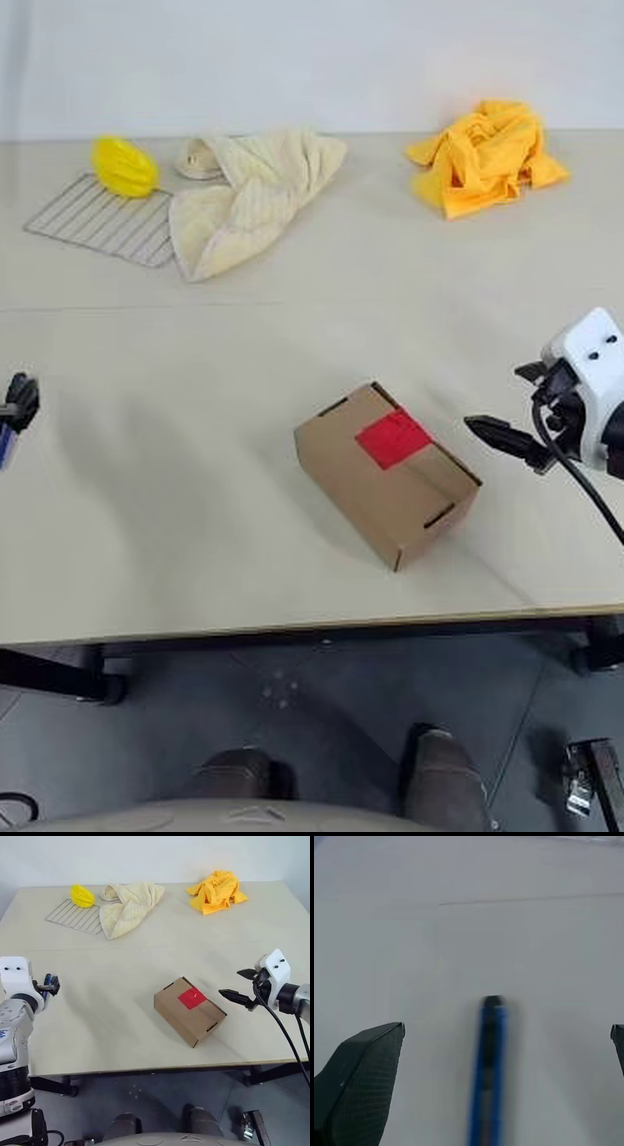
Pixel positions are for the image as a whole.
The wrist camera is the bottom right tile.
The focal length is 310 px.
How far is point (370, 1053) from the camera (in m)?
0.074
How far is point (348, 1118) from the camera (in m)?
0.063
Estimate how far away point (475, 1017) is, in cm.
18.7
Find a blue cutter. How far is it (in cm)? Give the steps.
Position in the image: (487, 1094)
Edge pixels: (472, 1094), (501, 1096)
Apparent size = √((501 - 472)² + (1096 - 1094)²) = 29 px
True size ≈ 1.5 cm
Depth = focal length · true size / apparent size = 310 · 1.5 / 29 = 16.0 cm
